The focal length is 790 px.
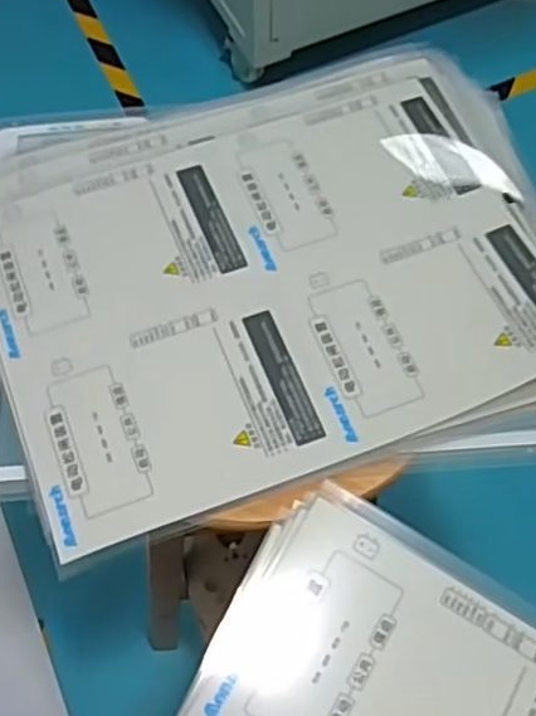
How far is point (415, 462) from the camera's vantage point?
50.9 centimetres

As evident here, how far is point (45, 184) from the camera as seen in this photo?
1.952 feet

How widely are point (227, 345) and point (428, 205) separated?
0.185 m

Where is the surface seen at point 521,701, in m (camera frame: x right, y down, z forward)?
(0.132, 0.179, 0.403)

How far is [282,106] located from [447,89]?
133mm

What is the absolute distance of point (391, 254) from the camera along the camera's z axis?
0.562 meters

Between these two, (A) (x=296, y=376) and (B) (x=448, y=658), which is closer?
(B) (x=448, y=658)

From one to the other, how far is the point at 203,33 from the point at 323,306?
1217 mm

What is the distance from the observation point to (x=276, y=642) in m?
0.400

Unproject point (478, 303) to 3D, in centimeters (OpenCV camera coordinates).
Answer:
(14.3, -3.6, 54.1)

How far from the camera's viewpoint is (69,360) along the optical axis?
522 mm

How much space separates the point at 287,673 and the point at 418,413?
0.191 meters

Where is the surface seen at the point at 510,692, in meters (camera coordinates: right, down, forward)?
(0.127, 0.175, 0.405)

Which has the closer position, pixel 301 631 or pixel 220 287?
pixel 301 631

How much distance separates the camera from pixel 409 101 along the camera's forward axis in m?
0.630

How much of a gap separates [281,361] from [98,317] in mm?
128

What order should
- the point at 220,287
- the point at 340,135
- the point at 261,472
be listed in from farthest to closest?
the point at 340,135 > the point at 220,287 > the point at 261,472

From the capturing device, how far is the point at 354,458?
0.500 m

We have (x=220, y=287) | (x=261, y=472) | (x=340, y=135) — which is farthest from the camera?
(x=340, y=135)

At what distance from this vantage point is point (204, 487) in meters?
0.483

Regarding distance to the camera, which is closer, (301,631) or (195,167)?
(301,631)

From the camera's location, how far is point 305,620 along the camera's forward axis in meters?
0.405

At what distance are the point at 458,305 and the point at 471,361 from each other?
1.76 inches
